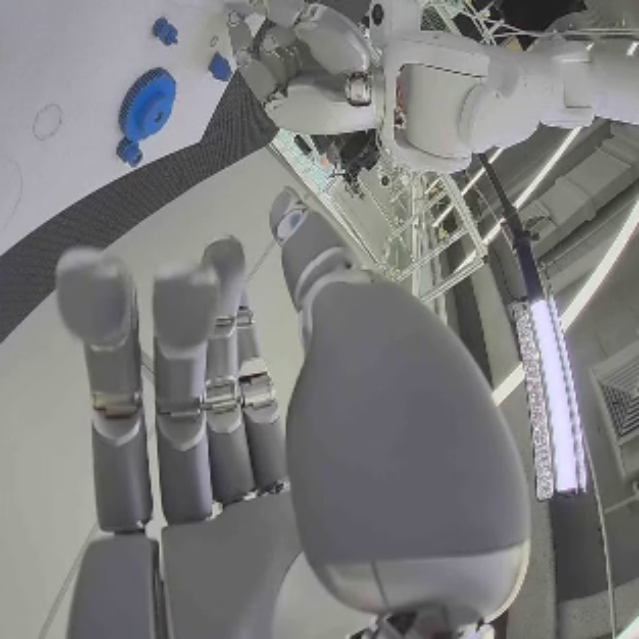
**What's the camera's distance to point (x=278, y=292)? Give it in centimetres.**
about 140.9 centimetres

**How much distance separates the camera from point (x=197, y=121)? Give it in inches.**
about 12.5 inches

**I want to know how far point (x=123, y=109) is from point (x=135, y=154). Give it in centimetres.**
about 4.4 centimetres

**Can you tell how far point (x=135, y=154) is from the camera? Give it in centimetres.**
about 21.5 centimetres

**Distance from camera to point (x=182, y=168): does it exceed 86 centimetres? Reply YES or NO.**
NO

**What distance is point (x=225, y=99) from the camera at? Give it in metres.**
about 0.341 metres

